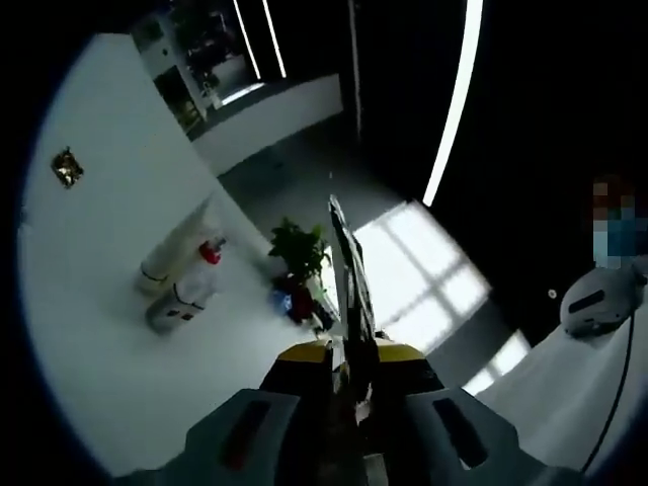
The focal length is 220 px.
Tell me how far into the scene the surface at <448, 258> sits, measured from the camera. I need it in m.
2.47 m
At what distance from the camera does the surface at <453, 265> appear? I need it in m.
2.43 m
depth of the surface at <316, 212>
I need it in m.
2.76 m
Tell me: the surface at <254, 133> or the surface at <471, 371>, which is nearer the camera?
the surface at <471, 371>
